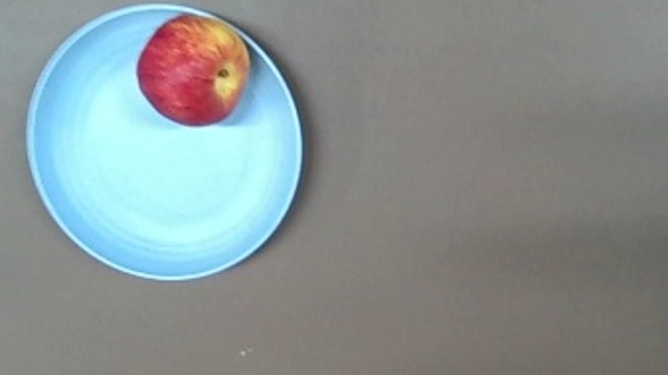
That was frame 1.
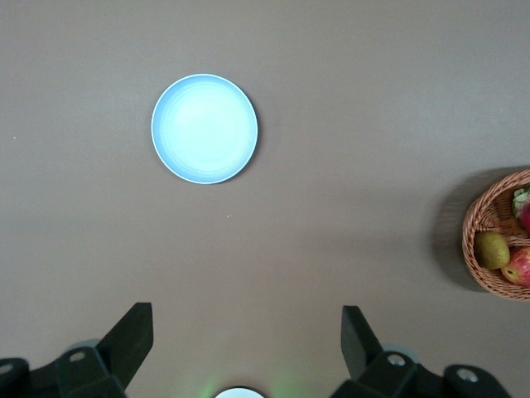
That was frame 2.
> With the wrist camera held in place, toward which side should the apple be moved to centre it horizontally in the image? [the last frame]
Left
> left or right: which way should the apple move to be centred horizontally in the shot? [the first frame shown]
Right
